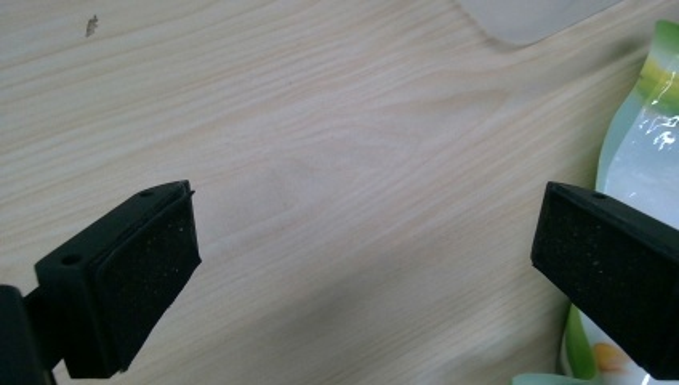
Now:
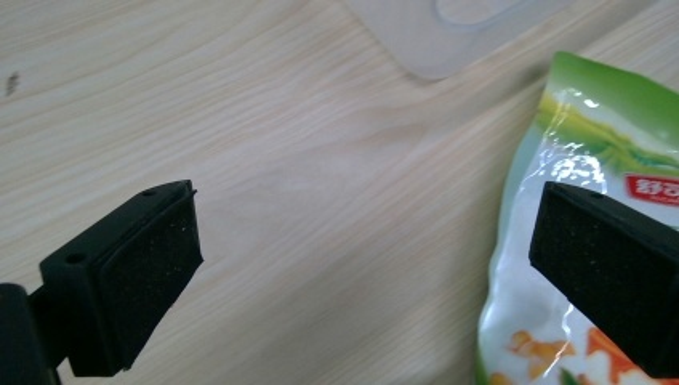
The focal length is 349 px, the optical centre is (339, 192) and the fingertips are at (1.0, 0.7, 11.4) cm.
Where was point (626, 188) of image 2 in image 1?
out of view
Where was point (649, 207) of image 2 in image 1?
out of view
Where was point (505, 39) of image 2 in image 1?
[593, 10]
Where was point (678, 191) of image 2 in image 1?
out of view
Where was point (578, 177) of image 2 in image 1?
out of view
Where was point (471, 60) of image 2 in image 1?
[556, 29]
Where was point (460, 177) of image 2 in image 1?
[545, 145]
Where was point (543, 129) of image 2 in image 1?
[644, 97]
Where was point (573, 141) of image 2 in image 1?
[675, 113]
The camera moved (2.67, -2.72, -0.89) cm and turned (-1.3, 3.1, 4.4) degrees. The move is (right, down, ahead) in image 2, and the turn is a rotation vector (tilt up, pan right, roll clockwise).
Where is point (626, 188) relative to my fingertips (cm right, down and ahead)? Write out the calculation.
Match in image 1: out of view, so can't triangulate
Estimated depth ≈ 17.5 cm
Right of the camera ≈ 14.6 cm
Down from the camera ≈ -0.2 cm
From the fingertips = (right, down, depth) − fingertips = (14.6, -0.2, 17.5) − (1.0, 0.7, 11.4) = (13.6, -0.9, 6.1) cm
Would closing now pinch that exact spot? no
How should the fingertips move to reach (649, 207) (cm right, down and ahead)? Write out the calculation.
Match in image 1: out of view, so can't triangulate
Estimated depth ≈ 16.7 cm
Right of the camera ≈ 15.0 cm
Down from the camera ≈ 0.7 cm
From the fingertips = (right, down, depth) − fingertips = (15.0, 0.7, 16.7) − (1.0, 0.7, 11.4) = (14.0, 0.0, 5.3) cm
Would closing now pinch that exact spot? no
